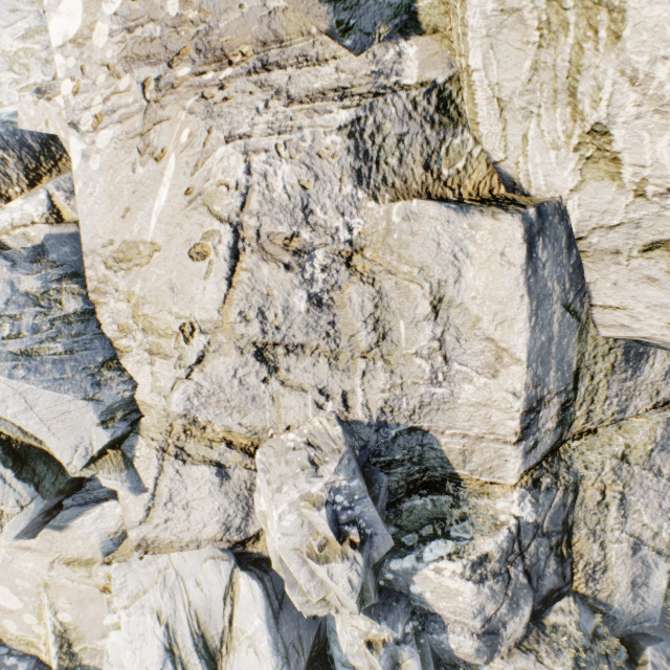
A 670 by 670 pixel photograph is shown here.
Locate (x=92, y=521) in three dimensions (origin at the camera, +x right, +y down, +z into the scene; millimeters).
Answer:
(-5649, 4356, 7809)

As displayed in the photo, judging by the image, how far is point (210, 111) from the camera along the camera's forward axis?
580 centimetres

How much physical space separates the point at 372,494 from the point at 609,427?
5.56 metres

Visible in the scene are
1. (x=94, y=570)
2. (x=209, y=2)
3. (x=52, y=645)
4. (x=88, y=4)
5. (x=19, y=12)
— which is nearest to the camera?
(x=209, y=2)

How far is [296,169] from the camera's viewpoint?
18.6 ft

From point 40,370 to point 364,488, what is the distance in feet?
21.2

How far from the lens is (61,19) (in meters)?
6.53

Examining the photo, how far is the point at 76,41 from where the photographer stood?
6.50 meters

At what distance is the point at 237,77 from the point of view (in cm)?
589

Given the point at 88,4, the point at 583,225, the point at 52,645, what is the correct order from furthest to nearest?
the point at 52,645 → the point at 88,4 → the point at 583,225

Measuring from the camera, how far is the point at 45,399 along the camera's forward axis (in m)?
6.30

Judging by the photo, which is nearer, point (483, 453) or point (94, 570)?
point (483, 453)

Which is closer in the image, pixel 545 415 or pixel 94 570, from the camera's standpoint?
pixel 545 415

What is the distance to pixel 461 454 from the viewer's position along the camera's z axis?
6.89 m

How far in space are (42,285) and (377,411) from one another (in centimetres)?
728

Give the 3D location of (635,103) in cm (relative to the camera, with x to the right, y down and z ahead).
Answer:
(361, -278, 402)

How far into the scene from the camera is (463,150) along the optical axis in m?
5.75

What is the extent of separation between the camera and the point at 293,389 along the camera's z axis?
21.6ft

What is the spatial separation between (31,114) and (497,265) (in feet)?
33.2

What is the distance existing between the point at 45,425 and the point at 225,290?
4.44 metres

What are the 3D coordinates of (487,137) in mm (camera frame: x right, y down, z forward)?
(2540, -3290, 5586)

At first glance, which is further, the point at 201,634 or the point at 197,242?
the point at 201,634

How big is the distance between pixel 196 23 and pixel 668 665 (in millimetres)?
18396
